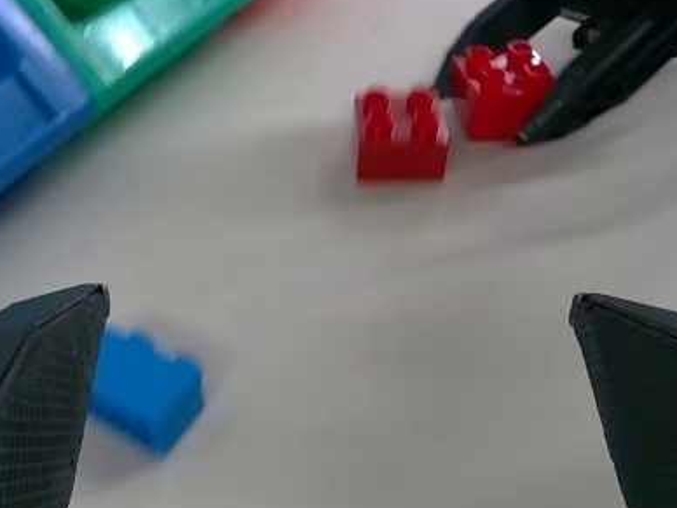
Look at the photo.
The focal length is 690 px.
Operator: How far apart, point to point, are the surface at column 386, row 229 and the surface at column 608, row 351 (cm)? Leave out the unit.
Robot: 14.4
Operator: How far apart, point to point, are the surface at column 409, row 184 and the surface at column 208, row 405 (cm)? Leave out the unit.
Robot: 11.4
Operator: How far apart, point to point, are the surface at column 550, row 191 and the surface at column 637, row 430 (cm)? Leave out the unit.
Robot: 17.3
